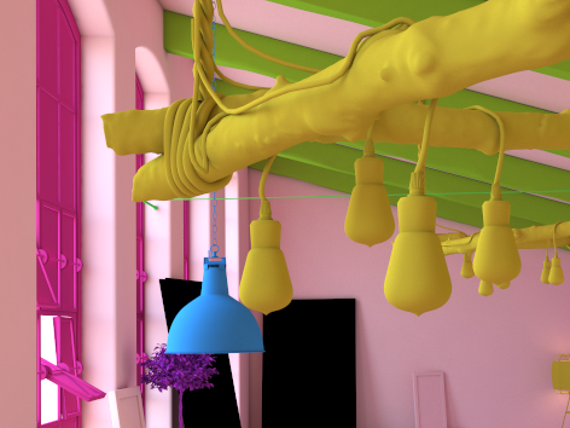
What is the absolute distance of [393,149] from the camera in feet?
32.1

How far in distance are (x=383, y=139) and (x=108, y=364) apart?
4327mm

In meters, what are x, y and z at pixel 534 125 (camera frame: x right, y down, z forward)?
(0.53, -0.19, 2.27)

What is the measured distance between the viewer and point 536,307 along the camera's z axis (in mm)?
13164

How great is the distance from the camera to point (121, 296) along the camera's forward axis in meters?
6.41

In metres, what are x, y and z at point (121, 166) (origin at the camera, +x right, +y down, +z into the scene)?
(-0.96, -0.27, 6.50)

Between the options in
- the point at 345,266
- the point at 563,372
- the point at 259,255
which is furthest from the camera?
the point at 345,266

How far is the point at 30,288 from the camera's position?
4707mm

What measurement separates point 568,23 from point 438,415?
12075 mm

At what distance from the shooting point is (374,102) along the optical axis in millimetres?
1622

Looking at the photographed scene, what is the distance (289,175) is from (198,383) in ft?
23.5

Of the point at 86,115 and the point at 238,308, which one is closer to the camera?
the point at 238,308

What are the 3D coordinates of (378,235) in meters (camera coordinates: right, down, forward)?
(0.18, 0.04, 2.11)

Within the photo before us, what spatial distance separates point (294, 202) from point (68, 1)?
7.50 metres

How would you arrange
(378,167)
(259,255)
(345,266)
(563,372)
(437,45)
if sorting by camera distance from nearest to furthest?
(437,45), (259,255), (378,167), (563,372), (345,266)

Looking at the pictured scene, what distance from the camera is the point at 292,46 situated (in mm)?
7905

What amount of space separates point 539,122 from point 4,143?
2719 millimetres

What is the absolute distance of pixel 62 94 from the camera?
611 centimetres

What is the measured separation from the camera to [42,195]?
569 centimetres

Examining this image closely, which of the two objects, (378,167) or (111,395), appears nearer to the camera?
(378,167)

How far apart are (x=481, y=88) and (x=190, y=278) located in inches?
145

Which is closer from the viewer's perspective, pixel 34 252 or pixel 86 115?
pixel 34 252

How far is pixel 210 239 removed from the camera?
10.2 meters
